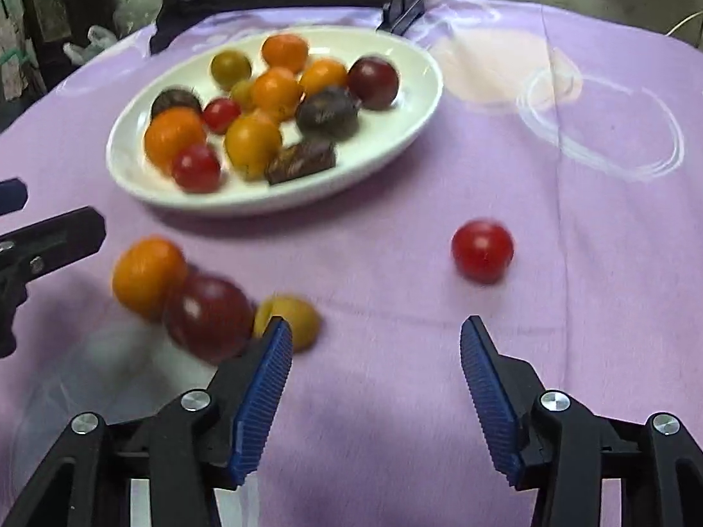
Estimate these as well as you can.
Q: Splitting the picture with one vertical line so the small yellow fruit at <295, 310> and the small red tomato at <483, 247> land on different sides, which side gets the small red tomato at <483, 247>: right or left?
A: right
Q: Were the small yellow fruit at <295, 310> and the small red tomato at <483, 247> swapped, would the camera then see the small yellow fruit at <295, 310> to the left or right of the small red tomato at <483, 247>?
A: right
Q: For a person standing where the camera is and facing the same way, which hand, right or left, is farther from the white plate at <124, 142>?
A: right
